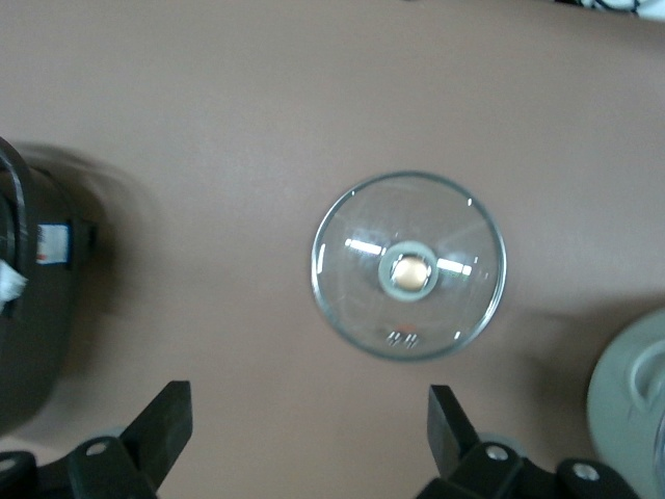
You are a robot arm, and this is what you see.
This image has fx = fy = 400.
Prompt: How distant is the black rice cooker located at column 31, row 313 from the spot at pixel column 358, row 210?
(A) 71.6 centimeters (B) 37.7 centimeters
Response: (B)

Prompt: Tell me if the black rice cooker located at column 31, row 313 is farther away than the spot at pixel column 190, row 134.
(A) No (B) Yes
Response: (A)

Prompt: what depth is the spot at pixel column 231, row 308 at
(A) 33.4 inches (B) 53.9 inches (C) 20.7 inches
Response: (C)

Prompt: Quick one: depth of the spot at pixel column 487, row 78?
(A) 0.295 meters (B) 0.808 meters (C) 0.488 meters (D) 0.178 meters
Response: (C)

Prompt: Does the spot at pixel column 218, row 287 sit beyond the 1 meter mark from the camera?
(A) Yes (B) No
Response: (B)

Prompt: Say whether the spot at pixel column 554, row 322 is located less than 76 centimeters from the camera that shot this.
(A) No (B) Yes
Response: (B)

